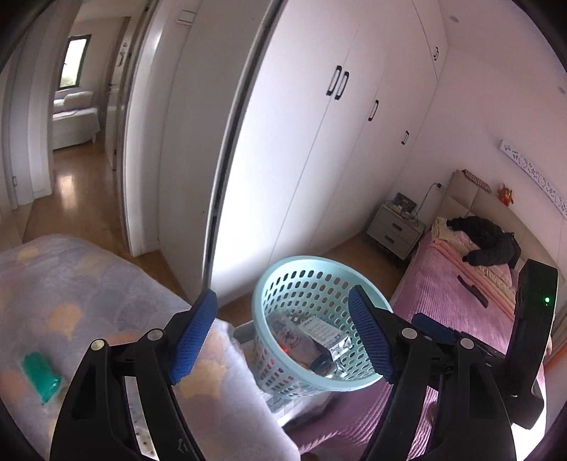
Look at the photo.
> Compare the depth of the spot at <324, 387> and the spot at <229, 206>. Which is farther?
the spot at <229, 206>
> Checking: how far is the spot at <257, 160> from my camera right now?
about 60.7 cm
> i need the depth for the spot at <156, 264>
about 112.0 cm
